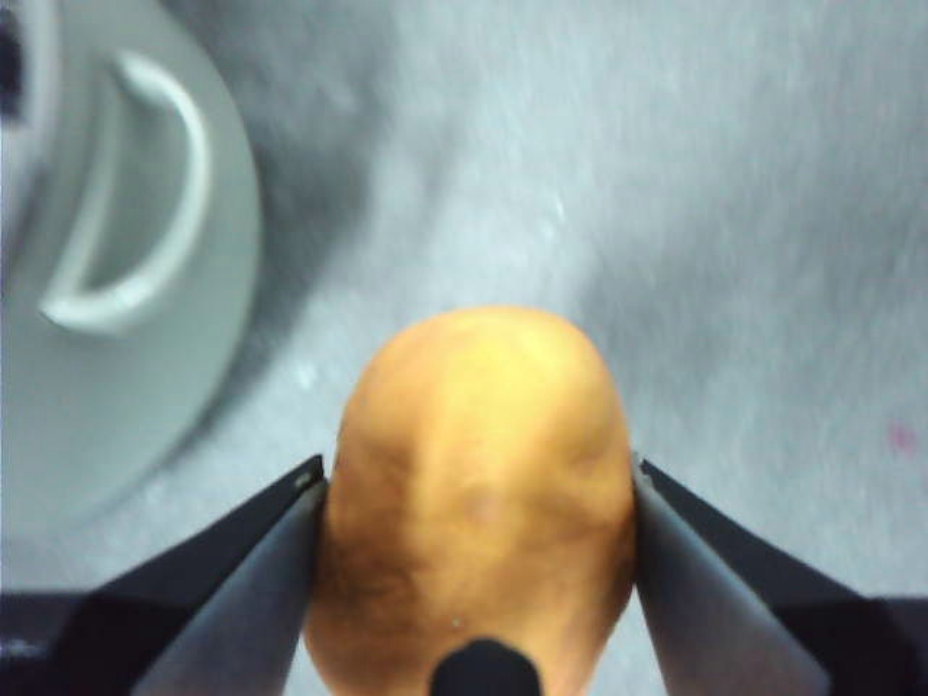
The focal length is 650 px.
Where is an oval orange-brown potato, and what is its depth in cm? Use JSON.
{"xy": [479, 518], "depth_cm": 9.1}
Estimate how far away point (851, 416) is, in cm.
25.4
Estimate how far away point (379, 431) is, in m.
0.101
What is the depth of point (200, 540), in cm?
9.3
